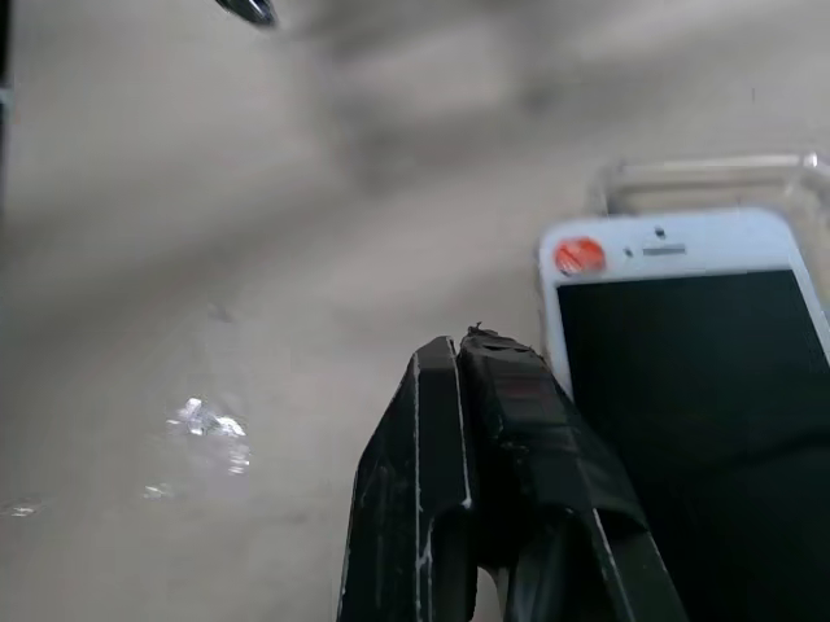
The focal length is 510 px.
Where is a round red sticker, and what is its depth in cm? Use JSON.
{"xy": [577, 255], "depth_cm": 12.0}
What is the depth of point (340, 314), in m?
0.136
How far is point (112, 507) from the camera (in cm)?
12.2
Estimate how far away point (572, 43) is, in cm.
16.2
